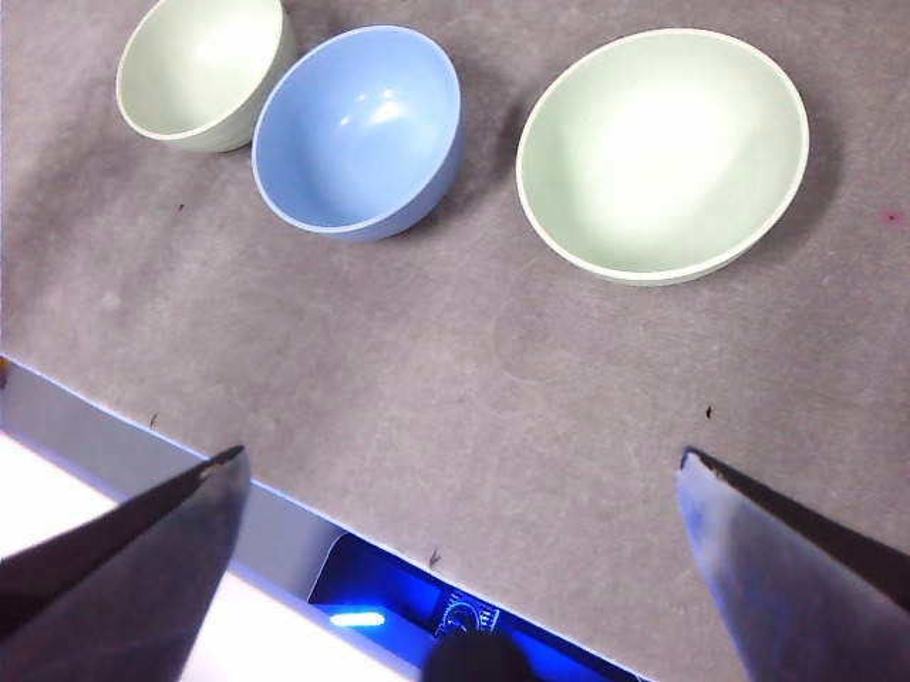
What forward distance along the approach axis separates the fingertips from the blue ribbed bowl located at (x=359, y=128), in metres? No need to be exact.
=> roughly 0.34 m
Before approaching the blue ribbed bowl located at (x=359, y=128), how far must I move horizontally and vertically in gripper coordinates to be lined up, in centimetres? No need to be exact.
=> 7 cm left, then 5 cm up
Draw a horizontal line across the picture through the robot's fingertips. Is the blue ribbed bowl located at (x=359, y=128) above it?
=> yes
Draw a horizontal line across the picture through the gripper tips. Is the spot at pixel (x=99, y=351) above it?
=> yes
